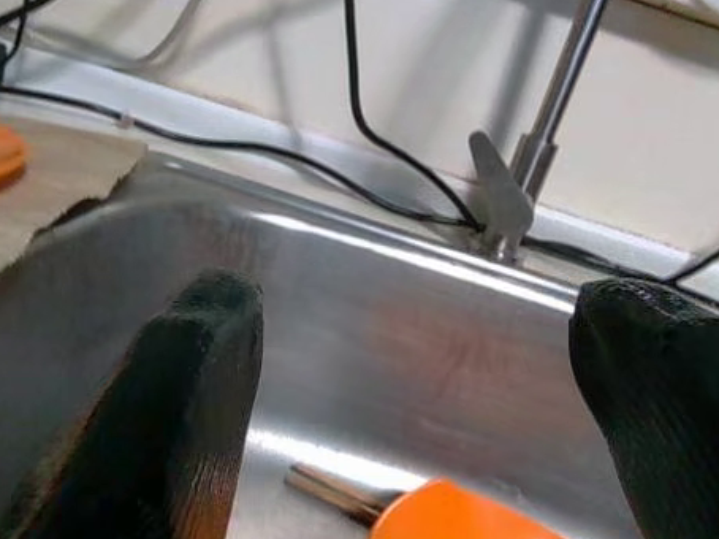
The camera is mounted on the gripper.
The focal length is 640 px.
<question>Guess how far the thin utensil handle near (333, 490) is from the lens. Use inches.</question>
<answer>approximately 17.4 inches</answer>
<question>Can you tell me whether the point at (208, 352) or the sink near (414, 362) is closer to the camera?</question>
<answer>the point at (208, 352)</answer>
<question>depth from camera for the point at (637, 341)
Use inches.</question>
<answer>approximately 3.2 inches</answer>
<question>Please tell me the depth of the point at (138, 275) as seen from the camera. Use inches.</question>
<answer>approximately 14.5 inches</answer>
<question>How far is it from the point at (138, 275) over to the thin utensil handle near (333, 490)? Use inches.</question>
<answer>approximately 7.8 inches</answer>
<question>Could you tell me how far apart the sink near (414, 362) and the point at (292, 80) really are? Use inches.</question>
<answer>approximately 9.4 inches</answer>
